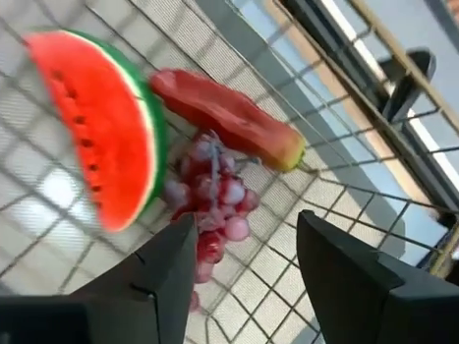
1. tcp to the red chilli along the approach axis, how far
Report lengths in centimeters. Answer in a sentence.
The fingertips would draw level with the red chilli after a forward move of 13.9 centimeters.
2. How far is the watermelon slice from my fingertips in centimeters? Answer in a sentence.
The distance separating the watermelon slice from the fingertips is 15.7 centimeters.
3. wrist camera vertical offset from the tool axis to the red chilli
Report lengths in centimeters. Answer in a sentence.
Viewed through the wrist-mounted camera, the red chilli is displaced vertically from the gripper's boresight by 1.4 centimeters up.
